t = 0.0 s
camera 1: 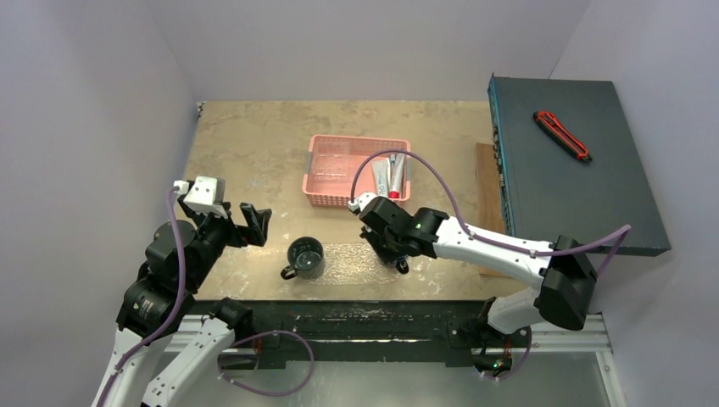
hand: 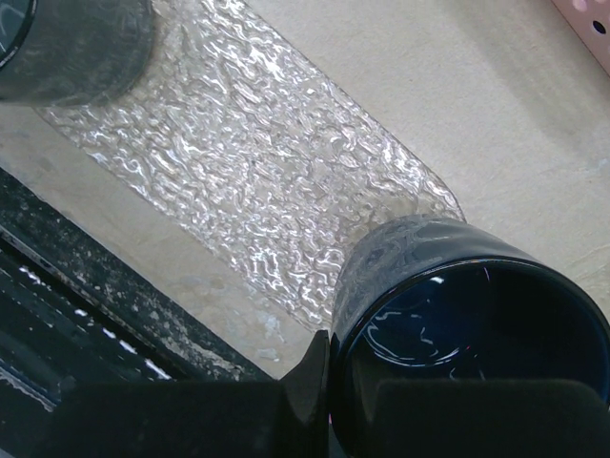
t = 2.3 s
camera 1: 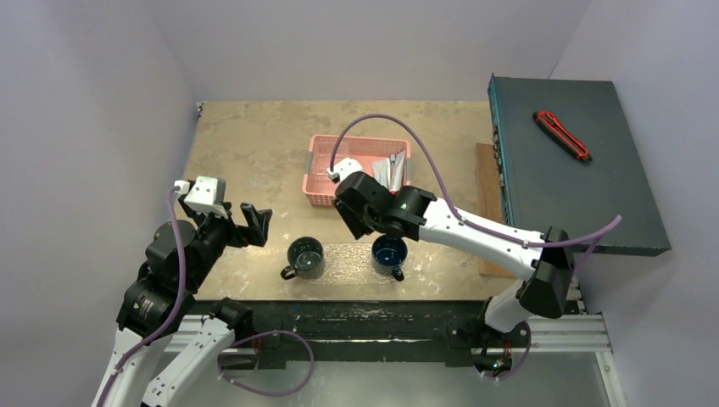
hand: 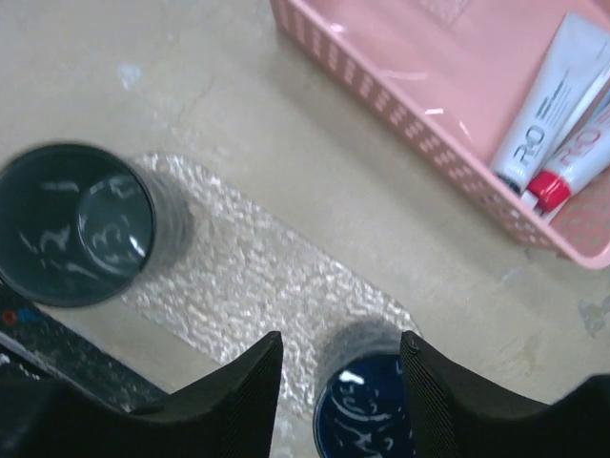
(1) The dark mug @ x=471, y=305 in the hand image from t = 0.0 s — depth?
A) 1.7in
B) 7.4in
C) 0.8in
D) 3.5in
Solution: B) 7.4in
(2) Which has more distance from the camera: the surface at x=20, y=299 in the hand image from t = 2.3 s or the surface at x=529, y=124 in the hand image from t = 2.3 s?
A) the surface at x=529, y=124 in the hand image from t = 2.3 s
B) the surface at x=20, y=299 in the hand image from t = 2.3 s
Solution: B) the surface at x=20, y=299 in the hand image from t = 2.3 s
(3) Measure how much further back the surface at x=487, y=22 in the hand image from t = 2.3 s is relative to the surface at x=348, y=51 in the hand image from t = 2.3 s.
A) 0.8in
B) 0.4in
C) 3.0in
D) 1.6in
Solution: C) 3.0in
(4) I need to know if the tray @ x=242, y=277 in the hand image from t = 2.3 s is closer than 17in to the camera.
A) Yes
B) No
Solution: A) Yes
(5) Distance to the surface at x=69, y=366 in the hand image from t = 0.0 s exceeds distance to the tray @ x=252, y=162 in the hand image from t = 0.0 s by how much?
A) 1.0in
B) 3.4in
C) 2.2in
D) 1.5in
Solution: D) 1.5in
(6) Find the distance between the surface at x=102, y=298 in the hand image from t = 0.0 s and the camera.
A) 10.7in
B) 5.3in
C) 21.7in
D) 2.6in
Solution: A) 10.7in
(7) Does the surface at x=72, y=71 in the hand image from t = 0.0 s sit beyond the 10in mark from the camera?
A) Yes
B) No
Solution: B) No
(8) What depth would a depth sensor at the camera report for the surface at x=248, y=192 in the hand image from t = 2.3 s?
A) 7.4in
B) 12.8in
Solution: B) 12.8in
